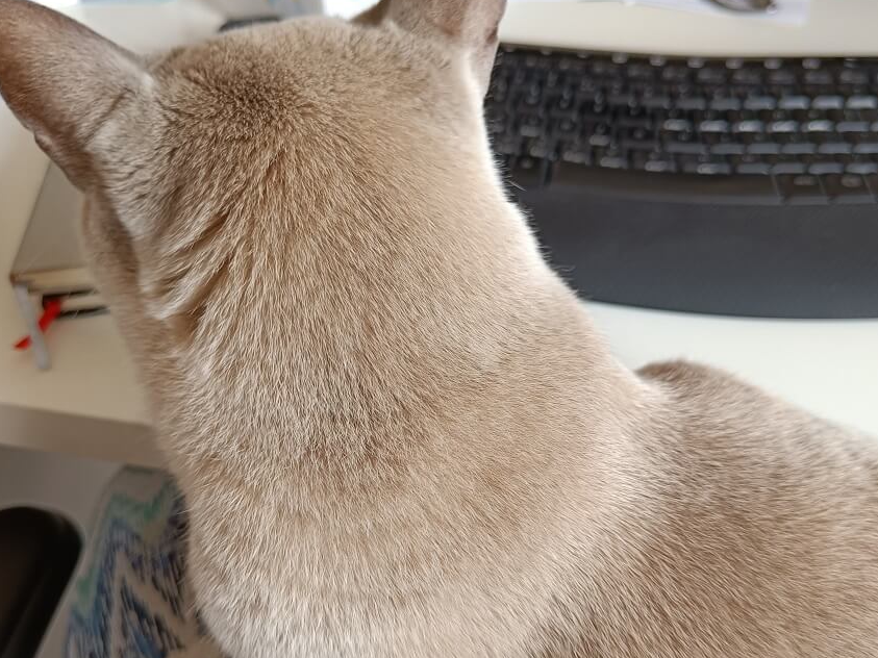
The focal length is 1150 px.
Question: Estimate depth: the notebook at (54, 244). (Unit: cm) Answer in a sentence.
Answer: The z-distance from the camera to the notebook at (54, 244) is 79.9 cm.

